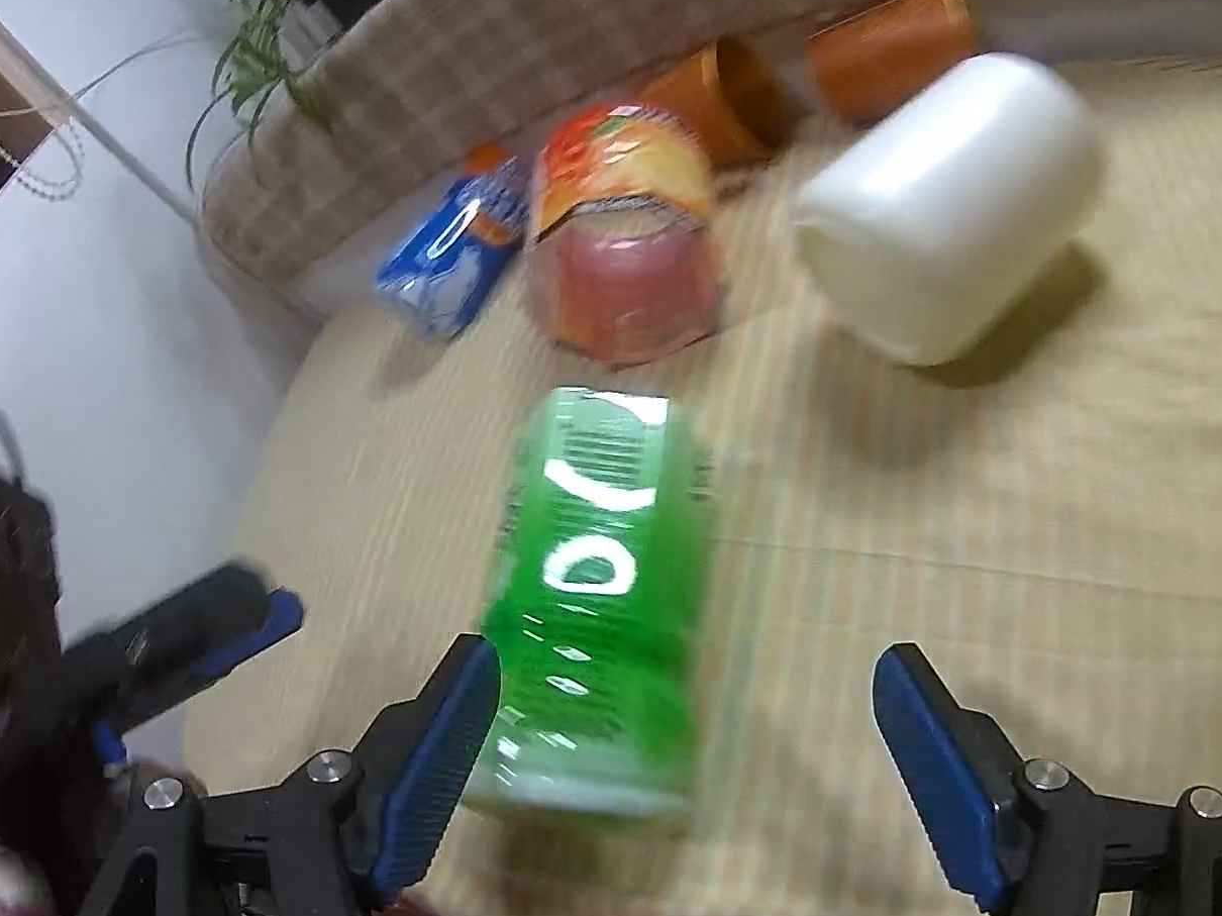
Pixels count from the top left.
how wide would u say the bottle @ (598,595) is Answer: 6 cm
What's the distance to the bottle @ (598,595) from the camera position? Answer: 16 cm
